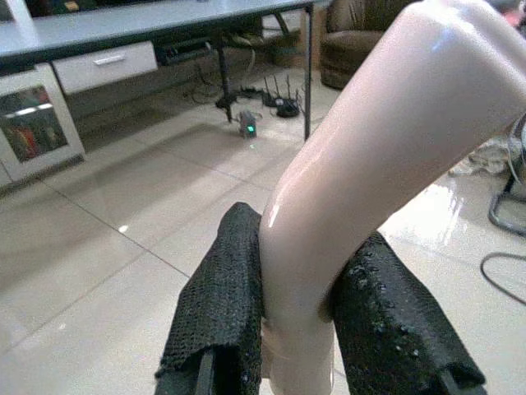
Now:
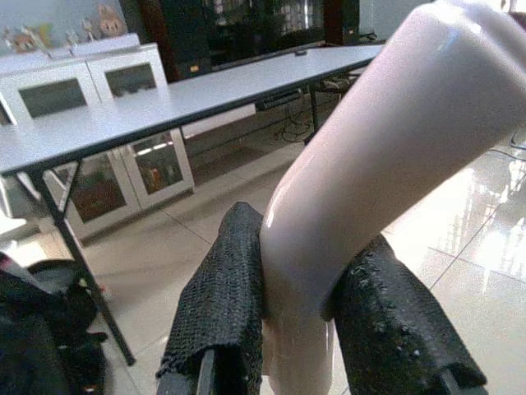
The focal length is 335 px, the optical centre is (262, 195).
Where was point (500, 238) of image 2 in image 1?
hidden
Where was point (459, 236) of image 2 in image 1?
hidden
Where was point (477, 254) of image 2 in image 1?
hidden
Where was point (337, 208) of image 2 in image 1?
moved
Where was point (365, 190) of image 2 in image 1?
moved
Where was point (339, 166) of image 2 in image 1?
moved
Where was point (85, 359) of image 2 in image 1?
out of view
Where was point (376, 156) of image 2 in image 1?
moved
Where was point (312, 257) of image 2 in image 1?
moved
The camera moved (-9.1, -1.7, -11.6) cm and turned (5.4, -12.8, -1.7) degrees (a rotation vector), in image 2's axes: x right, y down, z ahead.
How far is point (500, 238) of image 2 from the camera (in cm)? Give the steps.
Same point in image 1: hidden, so can't triangulate
Depth by eye ≈ 116.5 cm
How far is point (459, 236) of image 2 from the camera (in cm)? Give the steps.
Same point in image 1: hidden, so can't triangulate
Depth by eye ≈ 120.3 cm
